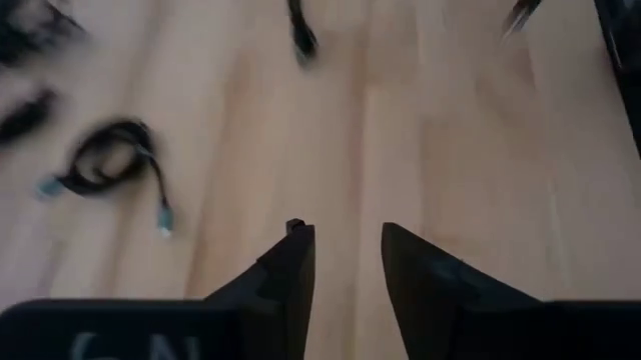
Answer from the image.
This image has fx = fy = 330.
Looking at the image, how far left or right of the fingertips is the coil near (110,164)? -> 0.232 m to the left
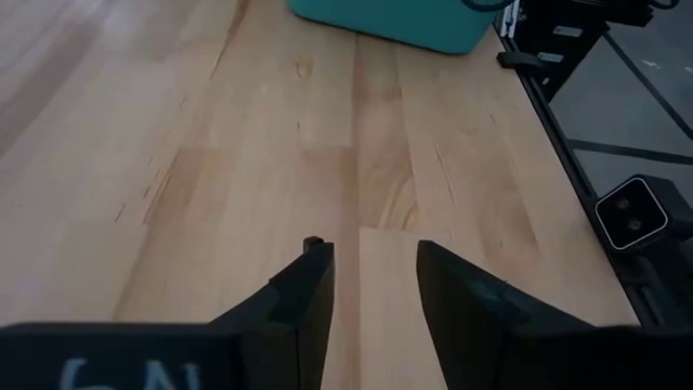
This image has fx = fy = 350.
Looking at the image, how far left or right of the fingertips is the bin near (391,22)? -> 0.038 m to the right
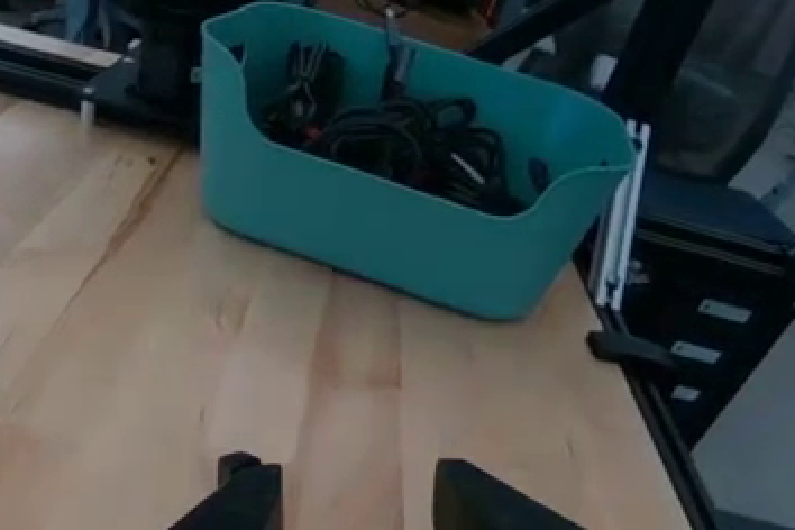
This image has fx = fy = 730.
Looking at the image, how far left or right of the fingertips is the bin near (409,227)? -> 0.057 m to the right
